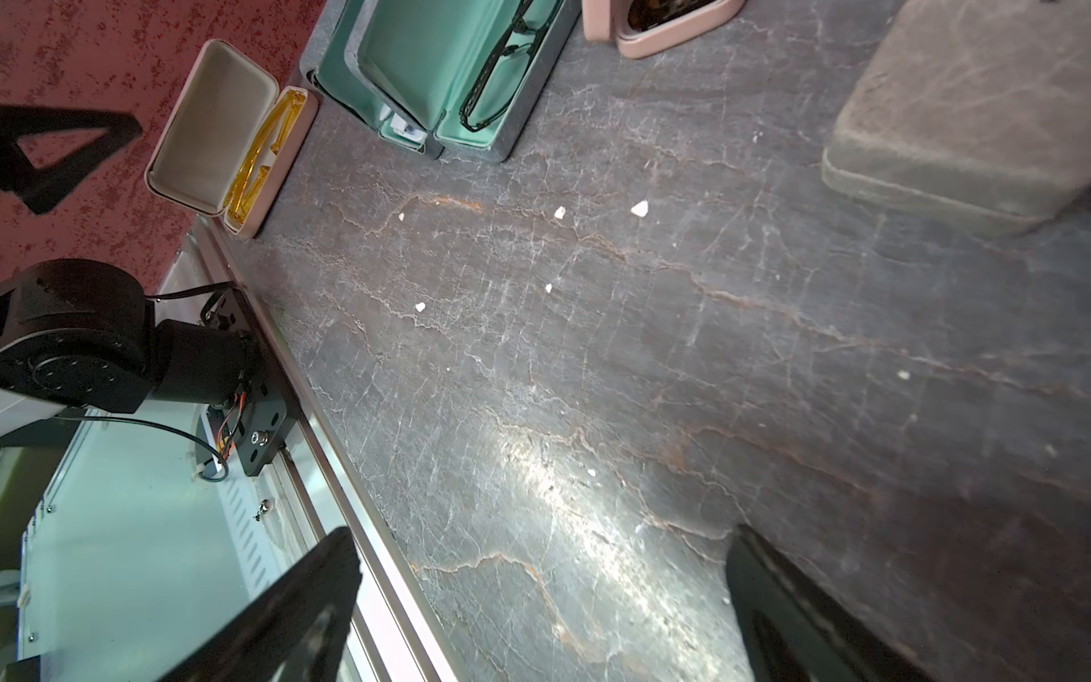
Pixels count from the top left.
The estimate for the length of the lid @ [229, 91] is 6.4 in.
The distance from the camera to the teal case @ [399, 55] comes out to 9.6 in.
